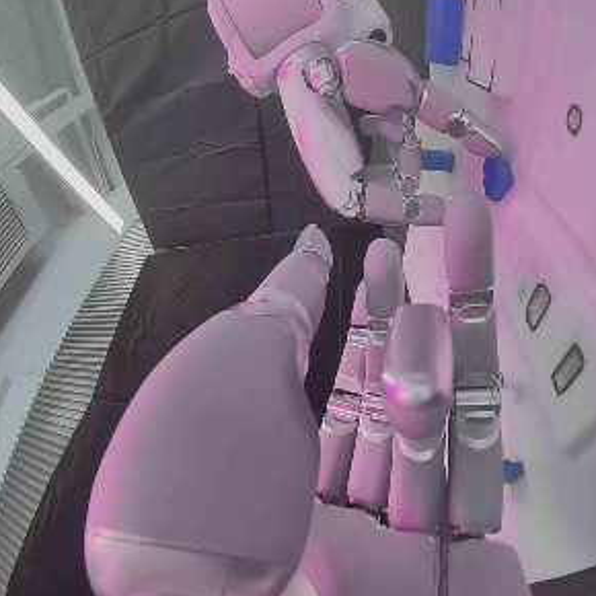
depth to the surface at column 91, row 155 (cm)	213.3
distance camera to the surface at column 124, row 274 (cm)	143.1
the surface at column 97, row 72 distance to camera (cm)	89.4
the surface at column 68, row 424 or the surface at column 525, row 268 nearer camera	surface at column 525, row 268
distance the surface at column 68, row 424 to the surface at column 97, row 72 (cm)	126.5
depth of the surface at column 167, row 336 (cm)	106.8
